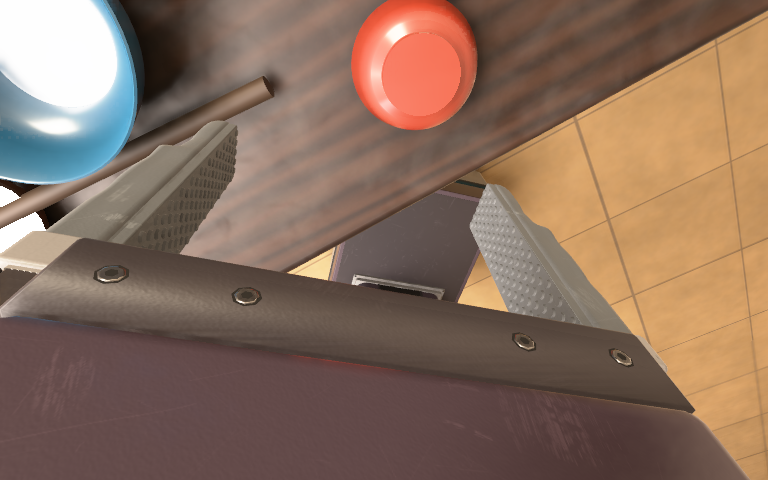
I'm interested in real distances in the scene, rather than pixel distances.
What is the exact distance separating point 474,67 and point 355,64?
0.273ft

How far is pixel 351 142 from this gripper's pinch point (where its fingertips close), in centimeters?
15.8

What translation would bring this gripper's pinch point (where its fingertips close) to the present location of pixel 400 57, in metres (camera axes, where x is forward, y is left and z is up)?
(0.079, -0.020, 0.091)

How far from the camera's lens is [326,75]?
0.304 meters

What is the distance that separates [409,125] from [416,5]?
0.249ft

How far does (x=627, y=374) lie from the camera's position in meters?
0.075

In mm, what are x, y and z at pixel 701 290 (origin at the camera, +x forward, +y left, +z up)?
(1605, -1251, -199)

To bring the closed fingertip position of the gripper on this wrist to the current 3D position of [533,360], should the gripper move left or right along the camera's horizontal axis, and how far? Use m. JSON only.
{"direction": "right", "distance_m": 0.036}

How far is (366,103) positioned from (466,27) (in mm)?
85

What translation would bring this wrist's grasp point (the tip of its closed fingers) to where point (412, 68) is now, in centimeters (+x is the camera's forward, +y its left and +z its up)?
(8.3, -2.8, 8.5)

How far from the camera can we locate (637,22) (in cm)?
29.7

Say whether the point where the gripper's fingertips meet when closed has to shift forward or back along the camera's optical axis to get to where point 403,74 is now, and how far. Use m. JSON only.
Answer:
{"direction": "forward", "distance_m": 0.085}

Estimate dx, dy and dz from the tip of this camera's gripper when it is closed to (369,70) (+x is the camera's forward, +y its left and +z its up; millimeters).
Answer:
(91, 0, 87)

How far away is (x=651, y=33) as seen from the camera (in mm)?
301

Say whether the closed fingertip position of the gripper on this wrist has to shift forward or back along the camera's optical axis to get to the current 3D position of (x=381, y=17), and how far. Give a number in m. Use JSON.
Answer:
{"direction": "forward", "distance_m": 0.085}

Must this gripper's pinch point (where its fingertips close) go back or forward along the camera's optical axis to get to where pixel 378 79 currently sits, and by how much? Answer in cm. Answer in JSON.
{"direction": "forward", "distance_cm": 9.1}

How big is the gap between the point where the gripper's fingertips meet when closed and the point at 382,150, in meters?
0.161

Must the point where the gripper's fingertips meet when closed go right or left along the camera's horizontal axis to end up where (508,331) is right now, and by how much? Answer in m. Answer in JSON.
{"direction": "right", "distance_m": 0.033}

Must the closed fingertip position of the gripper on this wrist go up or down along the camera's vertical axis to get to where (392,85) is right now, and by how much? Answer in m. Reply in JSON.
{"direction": "up", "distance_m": 0.076}

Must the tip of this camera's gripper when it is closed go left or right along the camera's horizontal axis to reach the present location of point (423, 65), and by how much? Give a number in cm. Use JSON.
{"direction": "right", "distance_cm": 3.5}
